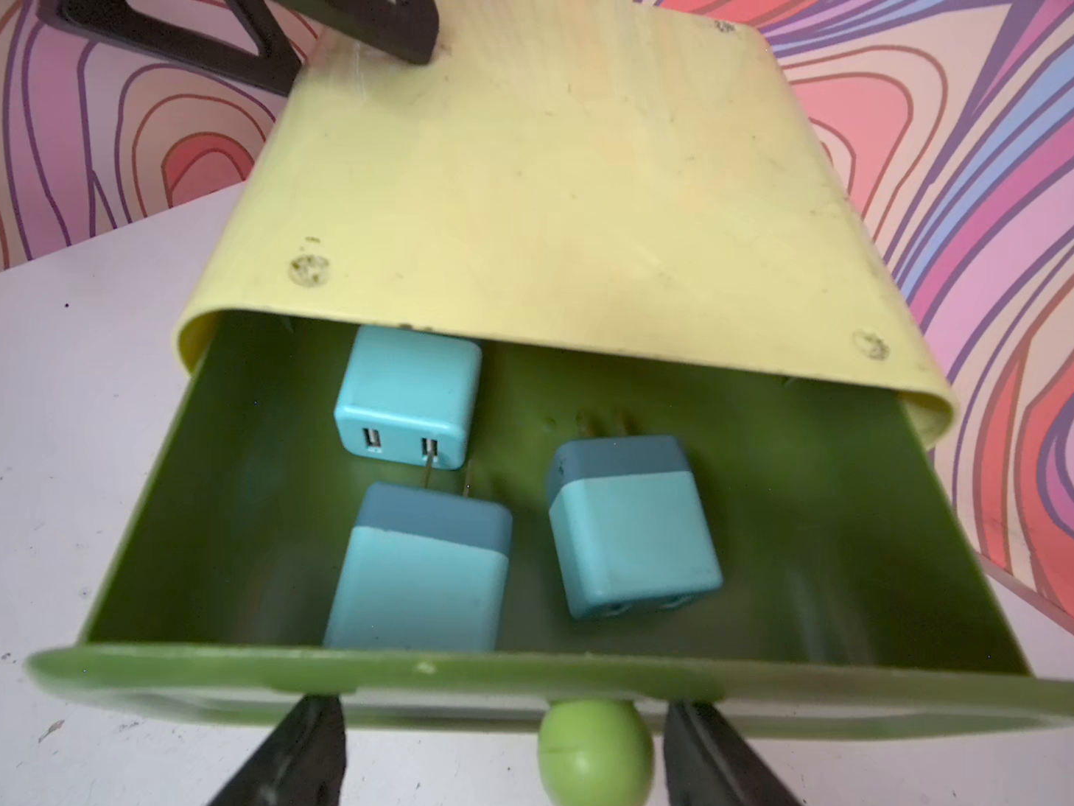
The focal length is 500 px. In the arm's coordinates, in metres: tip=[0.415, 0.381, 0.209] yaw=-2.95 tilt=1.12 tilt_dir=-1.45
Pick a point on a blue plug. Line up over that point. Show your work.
Blue plug: pixel (637, 557)
Spot straight below the gripper: (518, 724)
Offset right in the image ≈ 0.031 m
Offset up in the image ≈ 0.037 m
Image right, in the arm's axes = (cos(yaw), sin(yaw)) = (cos(-2.95), sin(-2.95)) = (-0.982, -0.190)
Image up, in the arm's axes = (-sin(yaw), cos(yaw)) = (0.190, -0.982)
Move = offset right × image right + offset up × image up = 0.031 × (-0.982, -0.190) + 0.037 × (0.190, -0.982) = (-0.023, -0.042) m
New position = tip + move = (0.415, 0.381) + (-0.023, -0.042) = (0.392, 0.339) m
Length of the move = √((-0.023)² + (-0.042)²) = 0.048 m
Lined up already (within 0.02 m)? 0.048 ≥ 0.02, so no
